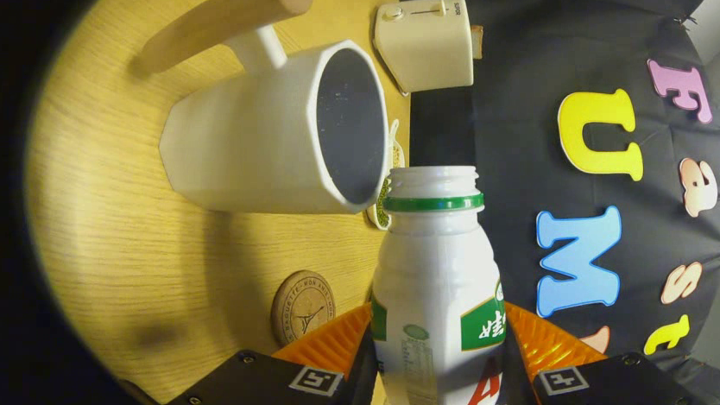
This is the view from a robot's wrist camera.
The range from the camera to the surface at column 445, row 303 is 9 centimetres.
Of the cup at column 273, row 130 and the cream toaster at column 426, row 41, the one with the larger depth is the cream toaster.
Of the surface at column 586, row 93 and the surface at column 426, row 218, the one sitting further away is the surface at column 586, row 93.
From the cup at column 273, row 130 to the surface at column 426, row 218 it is 6 centimetres.
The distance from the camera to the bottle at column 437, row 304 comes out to 9 centimetres.
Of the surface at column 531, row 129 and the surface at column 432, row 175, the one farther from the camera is the surface at column 531, row 129.
